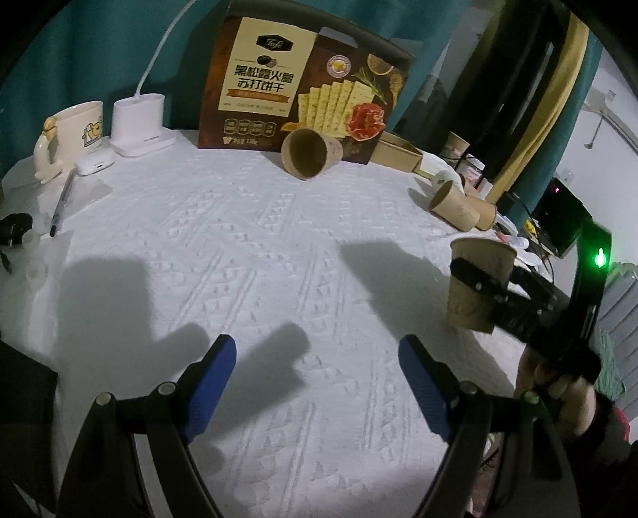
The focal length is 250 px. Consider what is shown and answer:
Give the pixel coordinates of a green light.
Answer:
(599, 259)

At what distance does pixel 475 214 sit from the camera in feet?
1.252

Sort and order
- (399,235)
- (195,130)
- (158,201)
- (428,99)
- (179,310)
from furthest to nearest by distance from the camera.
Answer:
(428,99) > (195,130) > (399,235) > (158,201) > (179,310)

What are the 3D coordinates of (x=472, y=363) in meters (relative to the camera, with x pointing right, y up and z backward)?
(0.167, -0.098, -0.210)

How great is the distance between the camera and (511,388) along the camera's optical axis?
20.2 cm

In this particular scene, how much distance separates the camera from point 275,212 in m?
0.262

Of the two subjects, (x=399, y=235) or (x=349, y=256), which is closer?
(x=349, y=256)

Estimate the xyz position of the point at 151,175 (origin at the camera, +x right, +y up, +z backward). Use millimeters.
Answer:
(-203, 119, -236)

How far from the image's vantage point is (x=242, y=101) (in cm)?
28.1

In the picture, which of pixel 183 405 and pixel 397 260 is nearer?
pixel 183 405

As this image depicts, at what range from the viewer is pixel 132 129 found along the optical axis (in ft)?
0.793

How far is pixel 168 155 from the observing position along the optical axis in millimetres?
276

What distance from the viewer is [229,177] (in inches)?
11.09

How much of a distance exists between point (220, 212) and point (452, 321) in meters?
0.253

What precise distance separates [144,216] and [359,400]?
0.817ft

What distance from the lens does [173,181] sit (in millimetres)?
241

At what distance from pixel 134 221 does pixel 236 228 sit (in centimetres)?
10.6

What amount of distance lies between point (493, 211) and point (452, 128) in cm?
91.8
